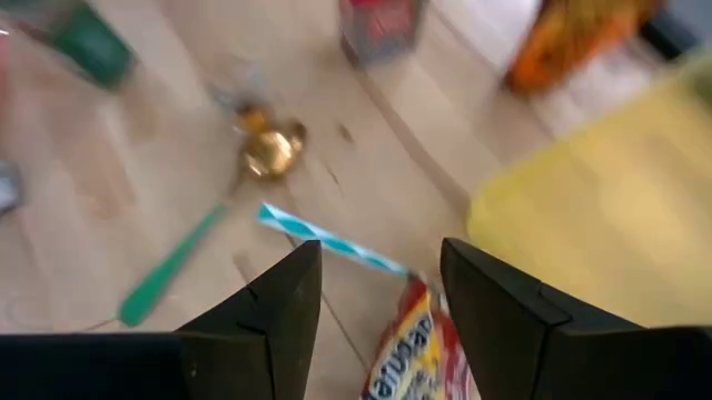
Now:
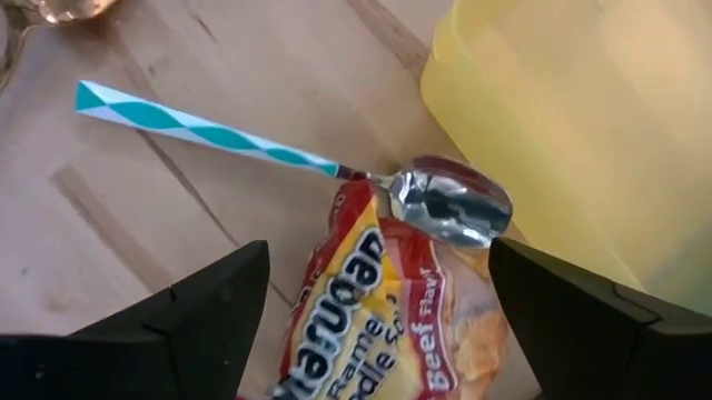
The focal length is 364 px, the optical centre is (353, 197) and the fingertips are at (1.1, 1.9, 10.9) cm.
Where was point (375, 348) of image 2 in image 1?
[421, 388]
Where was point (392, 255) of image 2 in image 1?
[437, 333]
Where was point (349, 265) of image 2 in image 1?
[410, 333]
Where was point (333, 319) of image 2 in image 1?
[397, 364]
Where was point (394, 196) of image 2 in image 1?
[442, 295]
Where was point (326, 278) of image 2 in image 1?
[395, 339]
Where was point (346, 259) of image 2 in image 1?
[408, 329]
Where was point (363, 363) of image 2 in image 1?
[413, 396]
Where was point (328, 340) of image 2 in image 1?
[393, 377]
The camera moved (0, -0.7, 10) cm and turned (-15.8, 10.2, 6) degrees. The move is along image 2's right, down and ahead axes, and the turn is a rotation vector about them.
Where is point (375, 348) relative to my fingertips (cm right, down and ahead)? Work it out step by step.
Match in image 1: (421, 388)
Lens distortion: small
Without the rotation = (421, 388) rotated by (15.8, -10.2, -6) degrees = (364, 267)
Shift in y = 267 − 348 = -81 px
Pixels from centre = 267 − 197 = 70 px
Depth = (focal length × move down − pixels from centre × move ahead) ÷ shift = (364 × (-0.7) − 70 × 10) ÷ (-81) = (-254.8 − 700) ÷ (-81) = -954.8 ÷ (-81) = 11.8 cm
Right of the camera = (x − centre x) × depth ÷ focal length = (375 − 353) × 11.8 ÷ 364 = 0.7 cm
Down from the camera = (y − centre y) × depth ÷ focal length = (348 − 197) × 11.8 ÷ 364 = 4.9 cm
From the fingertips = (right, down, depth) − fingertips = (0.7, 4.9, 11.8) − (1.1, 1.9, 10.9) = (-0.4, 3.0, 0.9) cm
Between the fingers? no
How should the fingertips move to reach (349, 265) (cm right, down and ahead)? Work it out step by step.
Match in image 1: (410, 333)
Lens distortion: small
Without the rotation = (410, 333) rotated by (15.8, -10.2, -6) degrees = (351, 223)
Shift in y = 223 − 265 = -42 px
Pixels from centre = 223 − 197 = 26 px
Depth = (focal length × move down − pixels from centre × move ahead) ÷ shift = (364 × (-0.7) − 26 × 10) ÷ (-42) = (-254.8 − 260) ÷ (-42) = -514.8 ÷ (-42) = 12.3 cm
Right of the camera = (x − centre x) × depth ÷ focal length = (349 − 353) × 12.3 ÷ 364 = -0.1 cm
Down from the camera = (y − centre y) × depth ÷ focal length = (265 − 197) × 12.3 ÷ 364 = 2.3 cm
From the fingertips = (right, down, depth) − fingertips = (-0.1, 2.3, 12.3) − (1.1, 1.9, 10.9) = (-1.2, 0.4, 1.4) cm
Between the fingers? maybe
